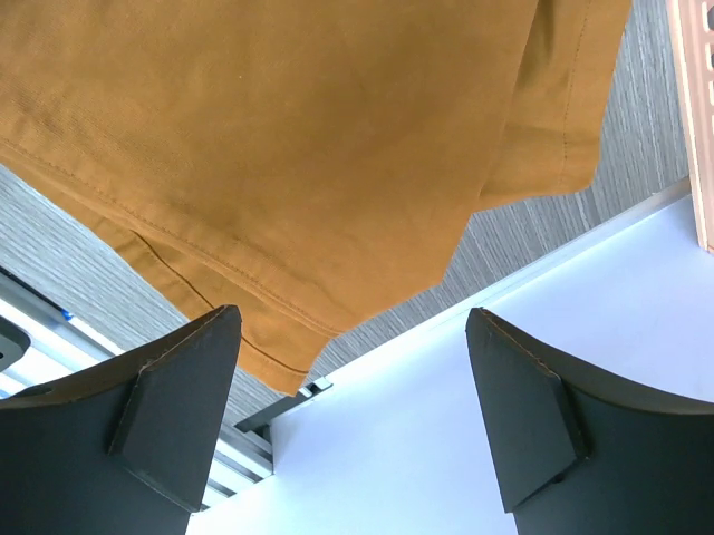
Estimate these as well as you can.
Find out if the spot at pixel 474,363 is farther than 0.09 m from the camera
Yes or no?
Yes.
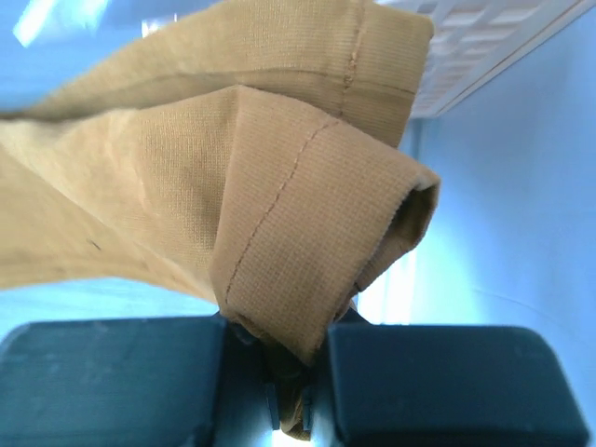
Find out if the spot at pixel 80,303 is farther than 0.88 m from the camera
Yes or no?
No.
